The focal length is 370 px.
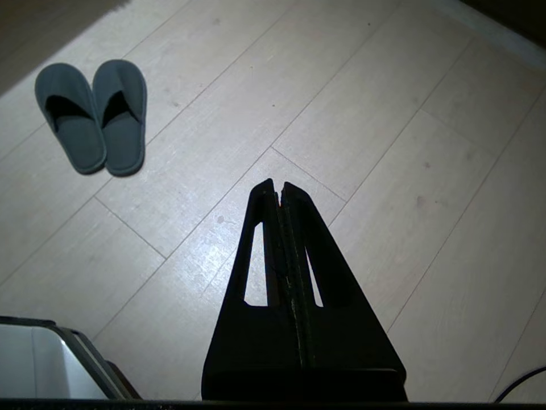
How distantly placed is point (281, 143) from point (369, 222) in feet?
0.796

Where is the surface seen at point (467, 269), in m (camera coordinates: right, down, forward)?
(0.369, 0.124, 0.721)

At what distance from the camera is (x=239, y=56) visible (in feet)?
2.770

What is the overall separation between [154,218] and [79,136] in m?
0.235

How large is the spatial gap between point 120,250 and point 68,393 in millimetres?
327

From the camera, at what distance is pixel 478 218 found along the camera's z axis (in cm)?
75.9

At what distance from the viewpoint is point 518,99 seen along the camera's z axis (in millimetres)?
867

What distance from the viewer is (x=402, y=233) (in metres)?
0.735

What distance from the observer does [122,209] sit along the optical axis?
27.45 inches

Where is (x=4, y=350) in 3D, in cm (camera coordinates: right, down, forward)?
(-29.2, 15.8, 37.7)

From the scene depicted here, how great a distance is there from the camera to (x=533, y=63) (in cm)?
89.7

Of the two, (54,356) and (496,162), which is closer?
(54,356)

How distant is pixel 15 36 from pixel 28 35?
28 mm

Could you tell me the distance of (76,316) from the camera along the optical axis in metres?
0.622

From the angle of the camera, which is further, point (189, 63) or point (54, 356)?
point (189, 63)

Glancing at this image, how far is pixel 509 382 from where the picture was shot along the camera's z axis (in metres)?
0.661

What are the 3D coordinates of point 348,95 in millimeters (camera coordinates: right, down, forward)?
(168, -245, 836)

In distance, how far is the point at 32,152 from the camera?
2.345ft

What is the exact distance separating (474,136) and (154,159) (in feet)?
2.247

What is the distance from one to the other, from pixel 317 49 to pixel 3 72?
27.95 inches

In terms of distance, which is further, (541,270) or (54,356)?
(541,270)
